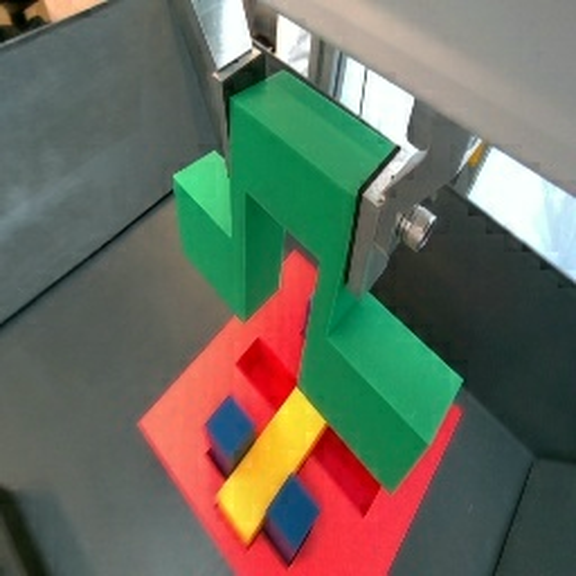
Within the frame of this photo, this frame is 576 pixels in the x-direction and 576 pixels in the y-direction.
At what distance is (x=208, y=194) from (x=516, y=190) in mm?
365

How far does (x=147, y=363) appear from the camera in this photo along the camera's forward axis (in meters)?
0.42

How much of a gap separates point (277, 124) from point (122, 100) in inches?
18.07

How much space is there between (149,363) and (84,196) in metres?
0.20

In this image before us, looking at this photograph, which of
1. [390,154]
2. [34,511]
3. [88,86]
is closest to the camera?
[390,154]

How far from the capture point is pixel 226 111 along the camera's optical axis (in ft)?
0.45

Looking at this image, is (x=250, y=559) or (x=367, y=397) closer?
(x=367, y=397)

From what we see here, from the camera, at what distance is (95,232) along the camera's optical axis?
18.73 inches

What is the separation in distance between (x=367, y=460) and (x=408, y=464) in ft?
0.08

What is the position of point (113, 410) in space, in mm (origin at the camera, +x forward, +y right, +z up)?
(390, -188, -103)

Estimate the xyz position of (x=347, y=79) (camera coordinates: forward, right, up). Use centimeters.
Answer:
(48.6, 9.2, 21.6)

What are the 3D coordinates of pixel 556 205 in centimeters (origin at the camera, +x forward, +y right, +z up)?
(38.4, 30.4, 6.8)

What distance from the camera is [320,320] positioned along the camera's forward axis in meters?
0.15

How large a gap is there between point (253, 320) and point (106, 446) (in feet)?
0.61

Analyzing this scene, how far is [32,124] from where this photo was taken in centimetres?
43.9

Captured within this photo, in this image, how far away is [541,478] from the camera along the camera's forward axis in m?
0.37

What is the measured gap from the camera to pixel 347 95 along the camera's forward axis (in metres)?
0.49

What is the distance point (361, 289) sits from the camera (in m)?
0.12

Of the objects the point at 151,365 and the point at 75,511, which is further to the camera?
the point at 151,365

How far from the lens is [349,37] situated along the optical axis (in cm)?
7.7

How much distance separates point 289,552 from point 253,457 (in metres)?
0.06

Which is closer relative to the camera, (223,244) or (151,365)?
(223,244)

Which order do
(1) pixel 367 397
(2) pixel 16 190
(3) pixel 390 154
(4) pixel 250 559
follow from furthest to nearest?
(2) pixel 16 190
(4) pixel 250 559
(1) pixel 367 397
(3) pixel 390 154
